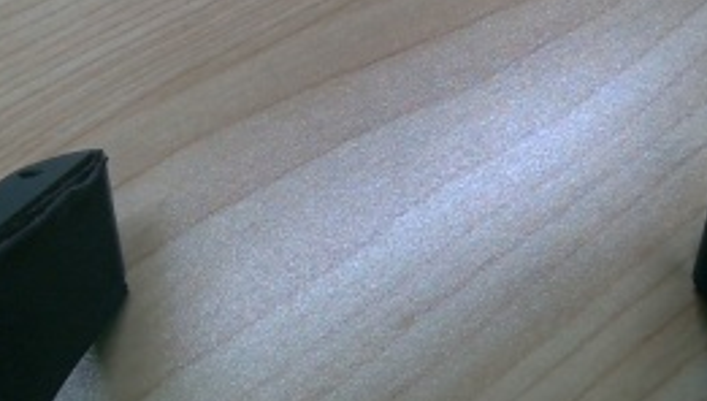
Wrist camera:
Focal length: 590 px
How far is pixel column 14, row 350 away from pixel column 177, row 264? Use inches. 1.4 inches
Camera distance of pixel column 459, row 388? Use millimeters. 91 millimeters
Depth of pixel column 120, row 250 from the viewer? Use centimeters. 9.1 centimeters
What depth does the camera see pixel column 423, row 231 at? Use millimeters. 101 millimeters
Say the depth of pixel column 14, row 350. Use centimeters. 6.6 centimeters
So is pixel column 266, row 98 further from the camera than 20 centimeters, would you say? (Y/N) N
